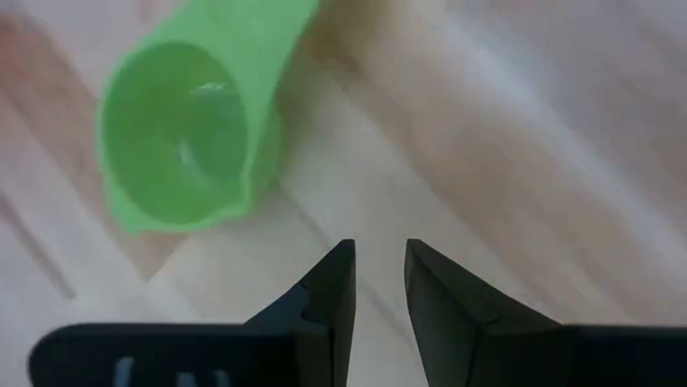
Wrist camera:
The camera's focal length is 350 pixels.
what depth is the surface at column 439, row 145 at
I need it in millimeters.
119 mm
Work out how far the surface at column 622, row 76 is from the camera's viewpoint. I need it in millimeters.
101 mm
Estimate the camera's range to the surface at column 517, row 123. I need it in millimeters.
111 mm
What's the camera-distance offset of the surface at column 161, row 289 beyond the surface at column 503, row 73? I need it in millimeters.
54 mm
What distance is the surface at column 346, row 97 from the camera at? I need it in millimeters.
128 mm
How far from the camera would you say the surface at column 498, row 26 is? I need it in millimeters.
110 mm
